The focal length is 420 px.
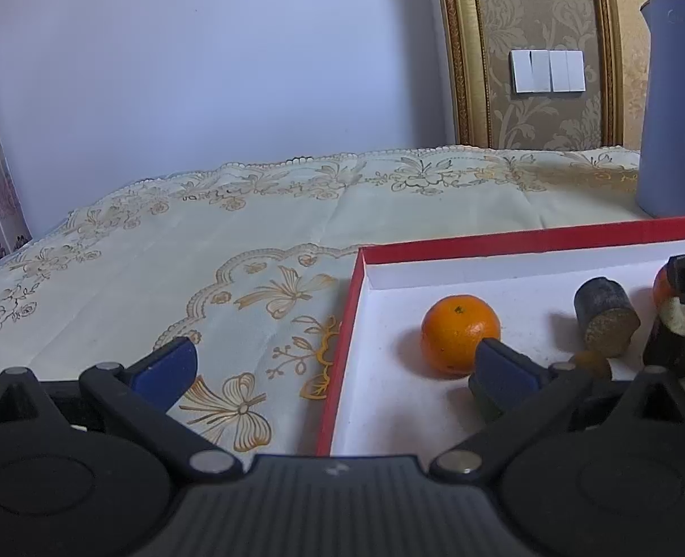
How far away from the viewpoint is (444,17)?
2.252ft

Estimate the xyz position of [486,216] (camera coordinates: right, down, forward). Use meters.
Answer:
(0.140, -0.058, 0.392)

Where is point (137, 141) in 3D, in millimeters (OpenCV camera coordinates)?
(-504, -327, 907)

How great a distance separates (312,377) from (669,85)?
0.394 m

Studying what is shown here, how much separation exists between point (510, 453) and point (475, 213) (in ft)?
1.189

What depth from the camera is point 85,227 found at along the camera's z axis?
0.549 meters

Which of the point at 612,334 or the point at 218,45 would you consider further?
the point at 218,45

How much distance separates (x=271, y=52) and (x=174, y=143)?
1.039 feet

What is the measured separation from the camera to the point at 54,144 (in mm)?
905

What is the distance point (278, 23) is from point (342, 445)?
2.851 ft

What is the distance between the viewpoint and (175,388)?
0.126m

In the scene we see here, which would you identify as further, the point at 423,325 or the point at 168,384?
the point at 423,325

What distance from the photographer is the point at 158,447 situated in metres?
0.065

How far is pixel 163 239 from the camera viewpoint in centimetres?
46.1

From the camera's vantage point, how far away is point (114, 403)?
7.6 cm

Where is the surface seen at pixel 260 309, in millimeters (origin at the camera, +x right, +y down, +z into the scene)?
(-61, 23, 308)

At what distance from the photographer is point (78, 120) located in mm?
877

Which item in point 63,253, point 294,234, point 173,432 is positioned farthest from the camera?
point 63,253

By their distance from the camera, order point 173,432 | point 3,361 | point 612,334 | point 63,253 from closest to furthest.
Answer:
point 173,432 < point 612,334 < point 3,361 < point 63,253

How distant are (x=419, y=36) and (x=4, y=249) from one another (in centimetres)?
129.0

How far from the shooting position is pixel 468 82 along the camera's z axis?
2.419ft

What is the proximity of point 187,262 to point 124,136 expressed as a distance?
2.344 feet

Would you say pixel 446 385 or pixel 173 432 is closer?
pixel 173 432
